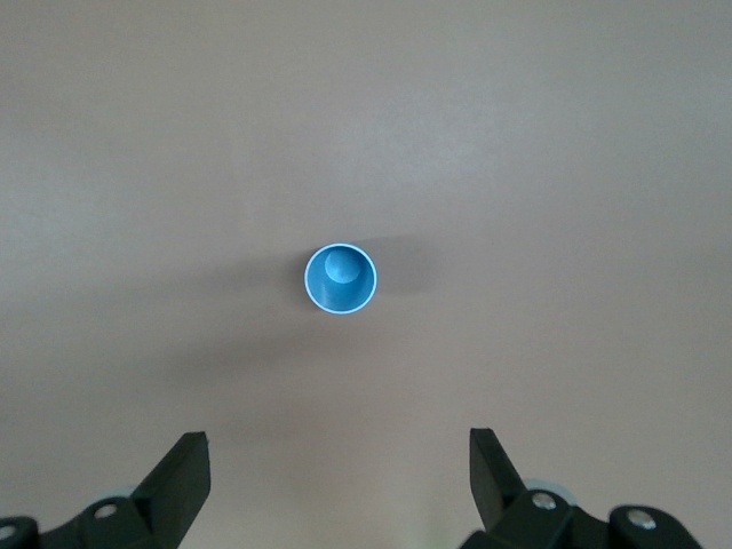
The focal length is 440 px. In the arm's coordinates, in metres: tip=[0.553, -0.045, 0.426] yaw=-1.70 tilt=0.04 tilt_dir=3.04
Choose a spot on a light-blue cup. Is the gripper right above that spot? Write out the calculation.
Light-blue cup: pixel (341, 277)
Going straight down, the gripper lands at: (357, 272)
Error right in the picture ≈ -0.021 m
Error up in the picture ≈ -0.007 m
Picture right, in the arm's axes = (cos(yaw), sin(yaw)) = (cos(-1.70), sin(-1.70)) = (-0.129, -0.992)
Picture up, in the arm's axes = (-sin(yaw), cos(yaw)) = (0.992, -0.129)
Move = error right × picture right + error up × picture up = -0.021 × (-0.129, -0.992) + (-0.007) × (0.992, -0.129) = (-0.004, 0.022) m
Target = tip + move = (0.553, -0.045) + (-0.004, 0.022) = (0.549, -0.023) m
Distance to move = √((-0.004)² + 0.022²) = 0.022 m
Lined up (within 0.02 m)? 0.022 ≥ 0.02, so no
